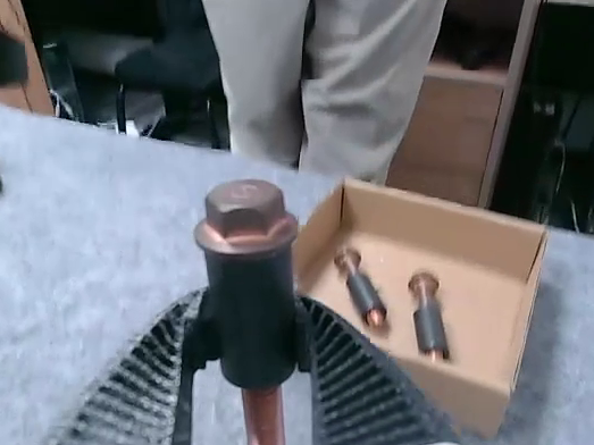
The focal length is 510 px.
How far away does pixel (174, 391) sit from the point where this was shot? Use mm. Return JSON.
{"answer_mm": 93}
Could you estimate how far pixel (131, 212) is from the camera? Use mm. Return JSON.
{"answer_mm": 453}
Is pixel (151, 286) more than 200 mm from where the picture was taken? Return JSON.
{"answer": true}
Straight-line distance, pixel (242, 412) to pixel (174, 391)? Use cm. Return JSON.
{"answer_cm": 20.5}
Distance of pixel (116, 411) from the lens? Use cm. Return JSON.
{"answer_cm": 8.7}
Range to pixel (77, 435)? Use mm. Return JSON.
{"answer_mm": 82}
